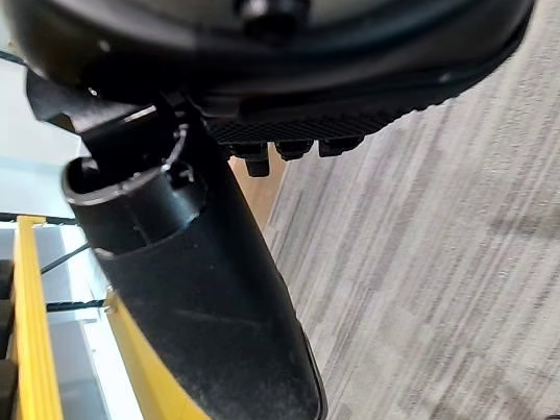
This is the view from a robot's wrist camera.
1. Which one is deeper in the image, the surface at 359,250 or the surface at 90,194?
the surface at 359,250
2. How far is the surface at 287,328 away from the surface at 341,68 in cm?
approximately 7 cm
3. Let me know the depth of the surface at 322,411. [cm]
approximately 11 cm
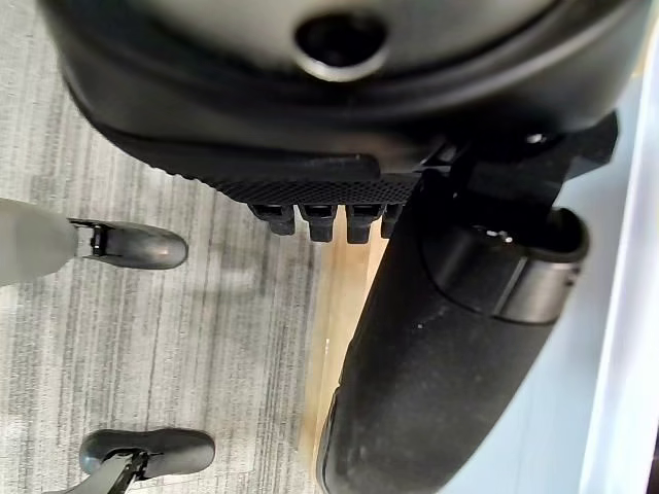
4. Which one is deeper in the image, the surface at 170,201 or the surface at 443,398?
the surface at 170,201
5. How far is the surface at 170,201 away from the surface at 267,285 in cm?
approximately 21 cm
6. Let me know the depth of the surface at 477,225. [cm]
approximately 6 cm
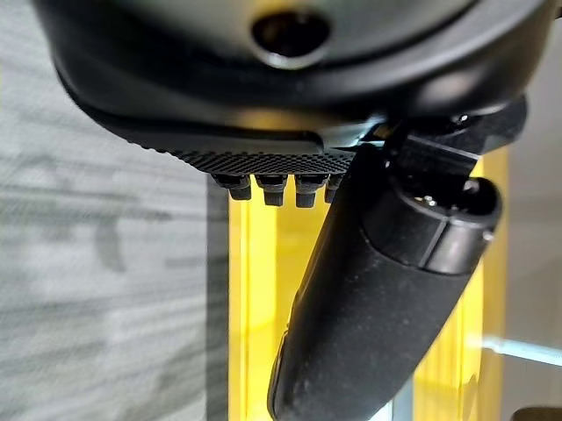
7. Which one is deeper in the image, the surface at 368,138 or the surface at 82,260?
the surface at 82,260
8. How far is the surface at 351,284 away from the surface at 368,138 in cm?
approximately 4 cm
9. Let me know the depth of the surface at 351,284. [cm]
approximately 7 cm
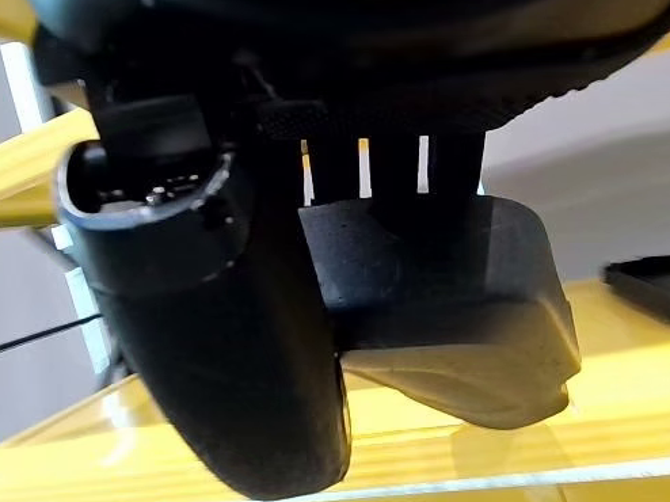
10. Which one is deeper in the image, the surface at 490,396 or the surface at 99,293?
the surface at 490,396
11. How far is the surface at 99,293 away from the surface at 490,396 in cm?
approximately 9 cm
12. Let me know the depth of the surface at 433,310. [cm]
approximately 9 cm
